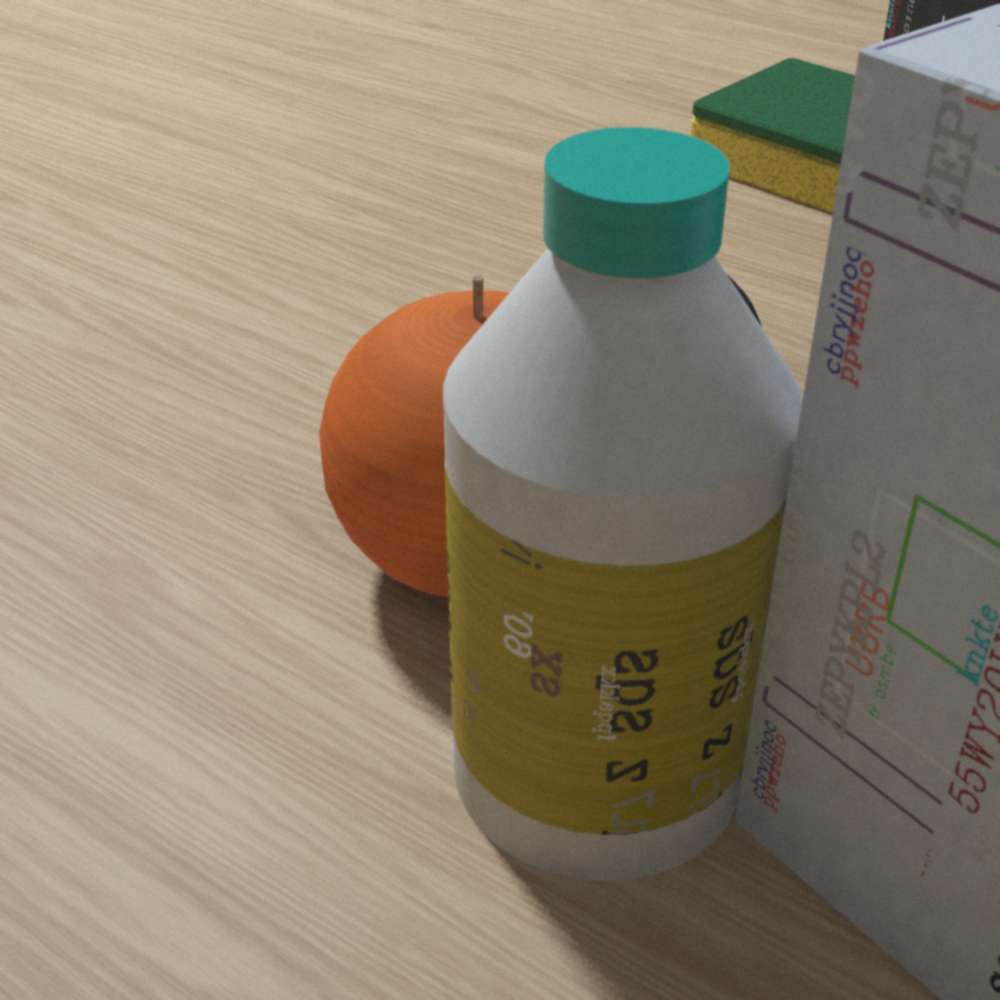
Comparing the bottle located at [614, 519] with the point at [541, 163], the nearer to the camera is the bottle located at [614, 519].
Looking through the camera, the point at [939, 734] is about 233 mm away.
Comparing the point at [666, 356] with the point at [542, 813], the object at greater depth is the point at [542, 813].
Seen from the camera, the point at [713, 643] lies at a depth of 249 mm.
